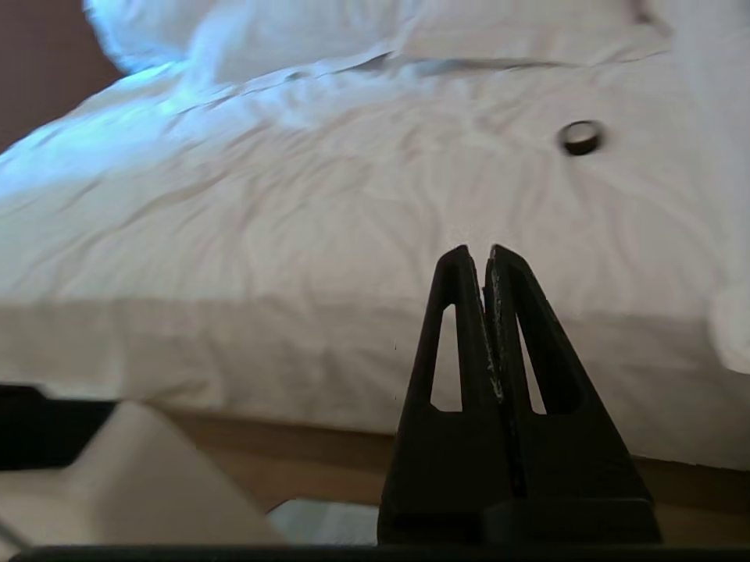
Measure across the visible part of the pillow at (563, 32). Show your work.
Real span ~ 44.1 cm
Opposite edges: (407, 32), (658, 32)
Span in pixels = 658 - 407 = 251 px
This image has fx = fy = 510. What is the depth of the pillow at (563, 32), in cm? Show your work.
Distance from the camera = focal length * real span / span in pixels = 510 * 44.1 / 251 = 89.6 cm
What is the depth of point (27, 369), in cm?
87.5
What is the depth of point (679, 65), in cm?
77.0
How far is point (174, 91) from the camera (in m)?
1.289
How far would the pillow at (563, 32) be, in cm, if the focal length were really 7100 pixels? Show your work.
Distance from the camera = focal length * real span / span in pixels = 7100 * 44.1 / 251 = 1247.5 cm
